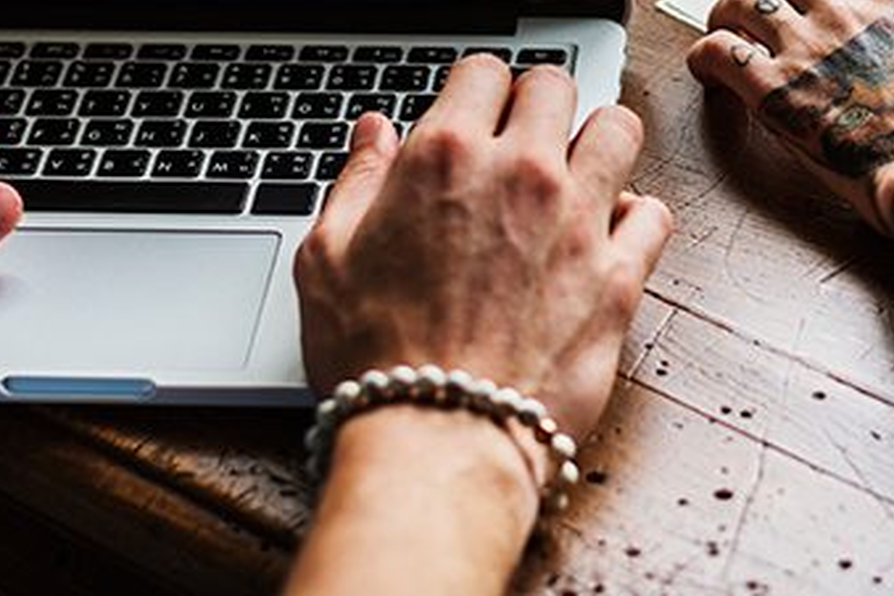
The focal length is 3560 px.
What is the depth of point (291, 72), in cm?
129.2
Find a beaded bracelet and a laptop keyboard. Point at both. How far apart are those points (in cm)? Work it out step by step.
Beaded bracelet: pixel (444, 399), depth ≈ 111.3 cm
Laptop keyboard: pixel (151, 119), depth ≈ 127.3 cm
Difference across the image ≈ 13.8 cm
Depth difference = 127.3 − 111.3 = 16.0 cm
Straight-line distance = √(difference across the image² + depth difference²) = √(13.8² + 16.0²) = 21.1 cm
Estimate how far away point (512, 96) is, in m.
1.241
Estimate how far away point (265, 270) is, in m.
1.205
